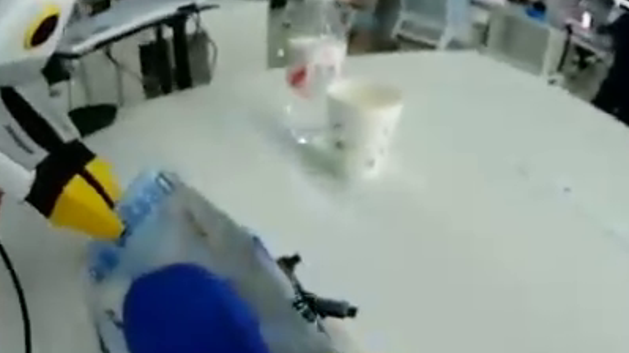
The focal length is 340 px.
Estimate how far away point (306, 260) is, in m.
0.234
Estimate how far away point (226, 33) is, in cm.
154.7
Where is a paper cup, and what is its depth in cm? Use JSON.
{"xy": [364, 109], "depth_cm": 26.2}
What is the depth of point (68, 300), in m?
0.176
